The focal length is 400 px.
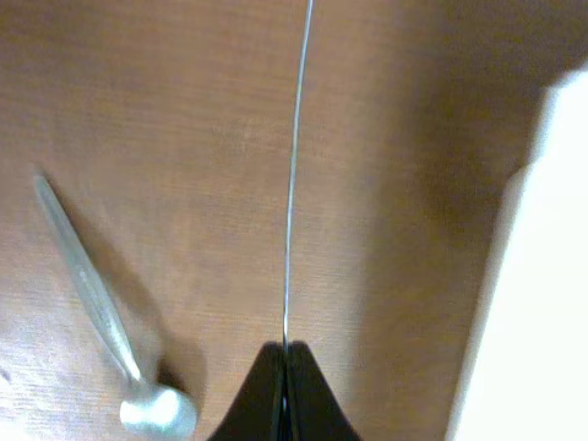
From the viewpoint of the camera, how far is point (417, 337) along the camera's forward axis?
0.536 feet

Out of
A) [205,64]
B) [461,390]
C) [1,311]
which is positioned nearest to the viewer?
[205,64]

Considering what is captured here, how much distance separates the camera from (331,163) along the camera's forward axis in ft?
0.46

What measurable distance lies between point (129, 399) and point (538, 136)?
0.19 metres

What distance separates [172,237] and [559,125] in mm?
144

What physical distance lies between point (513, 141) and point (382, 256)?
6.2cm

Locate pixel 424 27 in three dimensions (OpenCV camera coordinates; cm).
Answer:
(4.3, -6.3, 13.0)

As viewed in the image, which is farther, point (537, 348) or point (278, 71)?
point (537, 348)

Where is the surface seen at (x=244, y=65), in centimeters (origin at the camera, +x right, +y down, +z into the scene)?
(-1.6, -5.1, 12.9)

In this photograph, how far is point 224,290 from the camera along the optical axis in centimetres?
15.2

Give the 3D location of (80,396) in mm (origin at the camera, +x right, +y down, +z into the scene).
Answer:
(-88, 73, 162)

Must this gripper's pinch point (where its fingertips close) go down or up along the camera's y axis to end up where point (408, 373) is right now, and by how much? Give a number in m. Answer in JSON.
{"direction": "down", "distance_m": 0.031}

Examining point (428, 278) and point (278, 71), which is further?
point (428, 278)

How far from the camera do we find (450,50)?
0.13 meters

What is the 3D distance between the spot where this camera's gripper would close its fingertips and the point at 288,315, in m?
0.06

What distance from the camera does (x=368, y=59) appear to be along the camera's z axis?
0.431 feet

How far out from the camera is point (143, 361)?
0.16 m

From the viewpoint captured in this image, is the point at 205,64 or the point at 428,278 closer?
the point at 205,64

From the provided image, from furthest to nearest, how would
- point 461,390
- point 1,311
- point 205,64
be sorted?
1. point 461,390
2. point 1,311
3. point 205,64

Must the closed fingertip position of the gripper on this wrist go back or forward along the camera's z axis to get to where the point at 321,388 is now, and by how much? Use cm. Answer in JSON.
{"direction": "back", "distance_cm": 2.6}

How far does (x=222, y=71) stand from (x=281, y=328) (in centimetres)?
9.8

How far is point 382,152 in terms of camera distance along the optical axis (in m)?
0.14

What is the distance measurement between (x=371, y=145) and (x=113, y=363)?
132 millimetres

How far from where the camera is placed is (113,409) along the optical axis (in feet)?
0.54

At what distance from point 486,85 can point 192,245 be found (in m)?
0.12

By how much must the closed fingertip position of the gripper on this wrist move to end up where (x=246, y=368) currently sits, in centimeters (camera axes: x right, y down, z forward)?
(-1.7, 2.7, 6.8)

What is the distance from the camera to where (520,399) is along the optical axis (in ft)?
0.57
